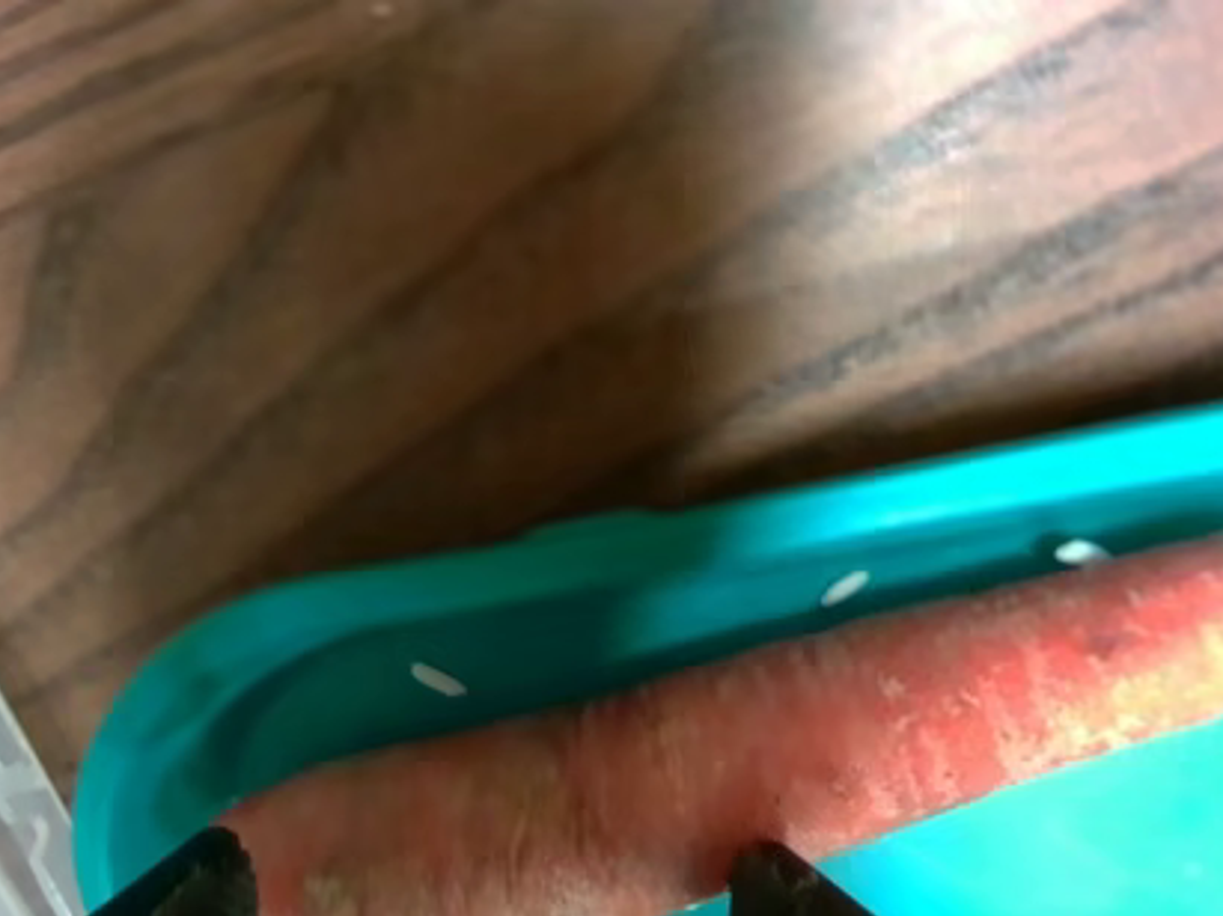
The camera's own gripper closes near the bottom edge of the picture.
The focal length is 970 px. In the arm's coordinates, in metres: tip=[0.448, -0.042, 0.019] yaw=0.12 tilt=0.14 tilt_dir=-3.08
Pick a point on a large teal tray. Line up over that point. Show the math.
Large teal tray: pixel (1179, 902)
Spot straight below the gripper: (486, 879)
Offset right in the image ≈ 0.080 m
Offset up in the image ≈ -0.016 m
Image right, in the arm's axes = (cos(yaw), sin(yaw)) = (cos(0.12), sin(0.12)) = (0.993, 0.120)
Image up, in the arm's axes = (-sin(yaw), cos(yaw)) = (-0.120, 0.993)
Move = offset right × image right + offset up × image up = 0.080 × (0.993, 0.120) + (-0.016) × (-0.120, 0.993) = (0.081, -0.006) m
New position = tip + move = (0.448, -0.042) + (0.081, -0.006) = (0.529, -0.048) m
Length of the move = √(0.081² + (-0.006)²) = 0.081 m
Lined up before the move (within 0.02 m)? 0.081 ≥ 0.02, so no
